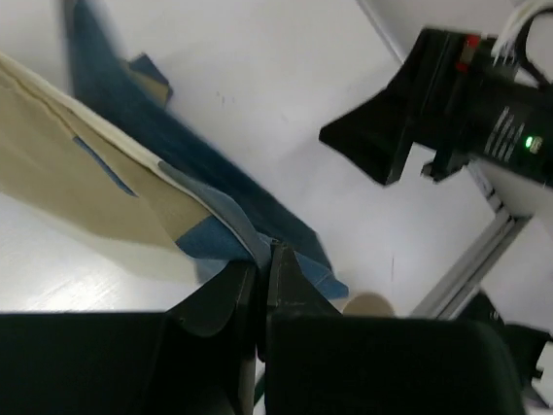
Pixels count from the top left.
Q1. From this vantage point, how far off is the point at (321, 62), in cm?
A1. Roughly 56.2 centimetres.

Q2. Quick check: how far is the point at (24, 270) from the point at (525, 150), in cm?
A2. Roughly 45.0 centimetres.

Q3. What distance is the point at (304, 139) from the camera at, in cm?
A3. Roughly 53.2 centimetres.

Q4. Tell me which of the point at (525, 150) and the point at (118, 3) sits nearer to the lens.
A4. The point at (525, 150).

